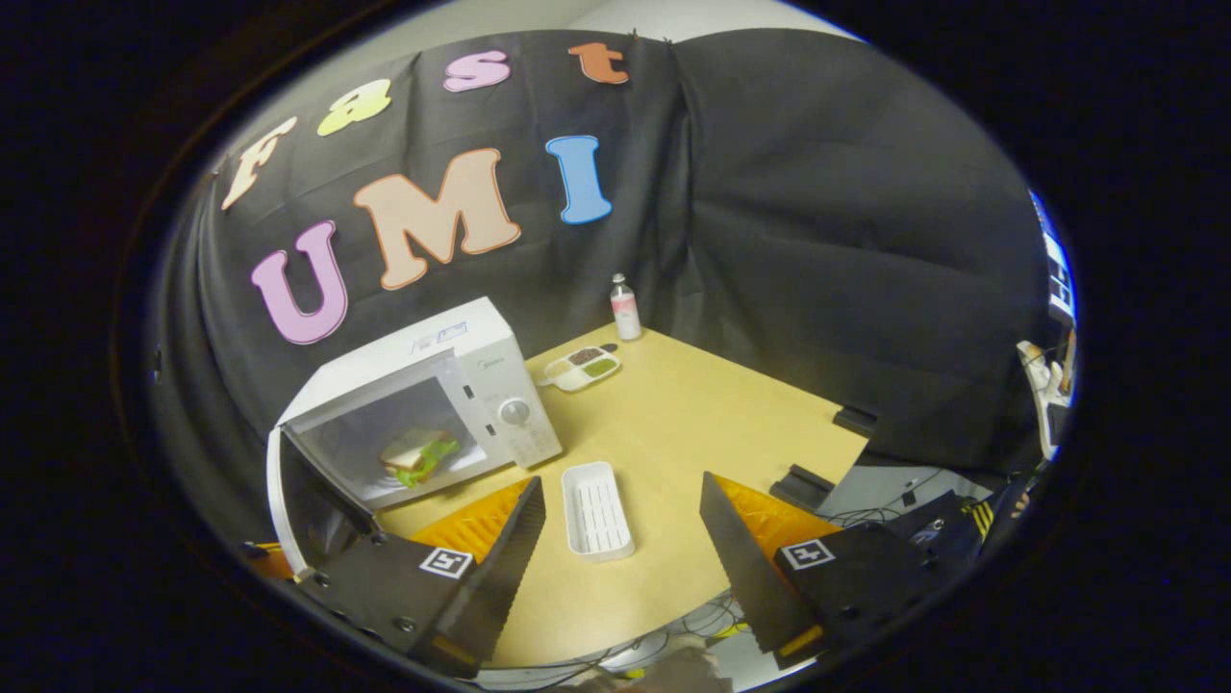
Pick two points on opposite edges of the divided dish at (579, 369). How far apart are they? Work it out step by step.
Physical span ≈ 17.7 cm
Opposite edges: (546, 384), (613, 354)
Span in the image = √((613 − 546)² + (384 − 354)²) = 73 px
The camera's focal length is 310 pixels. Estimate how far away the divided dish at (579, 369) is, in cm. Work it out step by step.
Depth = focal length × physical span / span in the image = 310 × 17.7 / 73 = 75.2 cm
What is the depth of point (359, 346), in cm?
57.8
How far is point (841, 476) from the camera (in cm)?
31.5
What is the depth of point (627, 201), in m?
0.796
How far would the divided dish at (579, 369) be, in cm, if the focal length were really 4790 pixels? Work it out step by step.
Depth = focal length × physical span / span in the image = 4790 × 17.7 / 73 = 1161.4 cm
